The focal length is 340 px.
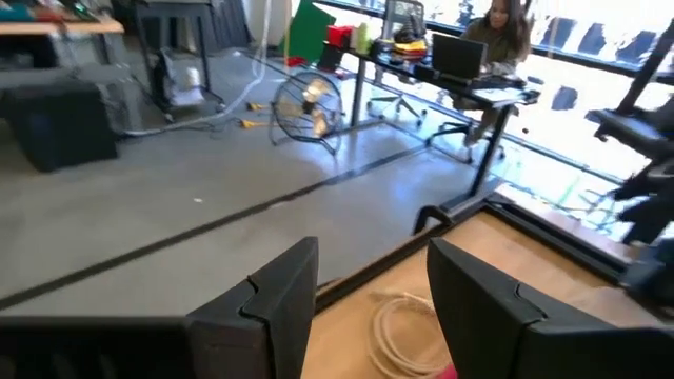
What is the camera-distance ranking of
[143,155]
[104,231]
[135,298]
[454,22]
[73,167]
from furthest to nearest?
[454,22]
[143,155]
[73,167]
[104,231]
[135,298]

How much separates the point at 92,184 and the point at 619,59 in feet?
13.168

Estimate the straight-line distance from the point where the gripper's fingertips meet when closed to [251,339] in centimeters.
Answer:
6.4

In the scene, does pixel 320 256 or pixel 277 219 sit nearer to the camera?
pixel 320 256

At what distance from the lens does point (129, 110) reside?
262.9 centimetres

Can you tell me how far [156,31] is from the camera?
10.450 feet

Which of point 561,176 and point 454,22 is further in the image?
point 454,22

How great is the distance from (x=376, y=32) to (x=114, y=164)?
2118 millimetres

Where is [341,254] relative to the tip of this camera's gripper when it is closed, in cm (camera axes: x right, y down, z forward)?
(-0.2, 31.8, 176.7)

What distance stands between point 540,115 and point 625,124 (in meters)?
2.400

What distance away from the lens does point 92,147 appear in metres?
2.309

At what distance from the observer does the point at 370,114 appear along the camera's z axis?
11.892 ft

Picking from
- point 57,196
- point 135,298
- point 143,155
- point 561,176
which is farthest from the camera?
point 561,176

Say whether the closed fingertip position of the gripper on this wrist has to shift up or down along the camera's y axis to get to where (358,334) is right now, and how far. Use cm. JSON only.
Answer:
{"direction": "down", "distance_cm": 20.1}

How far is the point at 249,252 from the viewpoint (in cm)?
181.1

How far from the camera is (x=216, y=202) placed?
7.011 ft

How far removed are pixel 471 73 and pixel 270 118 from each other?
6.250 ft

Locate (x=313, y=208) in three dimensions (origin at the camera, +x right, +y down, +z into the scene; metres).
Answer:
(-0.172, 0.102, 2.184)

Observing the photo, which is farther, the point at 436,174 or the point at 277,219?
the point at 436,174

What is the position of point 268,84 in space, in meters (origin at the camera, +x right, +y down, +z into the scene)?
(-0.867, -1.299, 4.082)

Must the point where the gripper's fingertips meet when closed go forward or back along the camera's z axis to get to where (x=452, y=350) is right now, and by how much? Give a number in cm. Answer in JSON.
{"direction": "back", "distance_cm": 2.3}

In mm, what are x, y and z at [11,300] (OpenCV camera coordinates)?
(-1398, 457, 1435)

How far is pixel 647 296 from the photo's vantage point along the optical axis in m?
0.635

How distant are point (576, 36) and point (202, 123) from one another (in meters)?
3.323

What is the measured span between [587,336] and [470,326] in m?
0.034

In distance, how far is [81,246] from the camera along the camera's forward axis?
171.7 centimetres

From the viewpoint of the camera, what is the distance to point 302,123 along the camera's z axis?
2827 mm
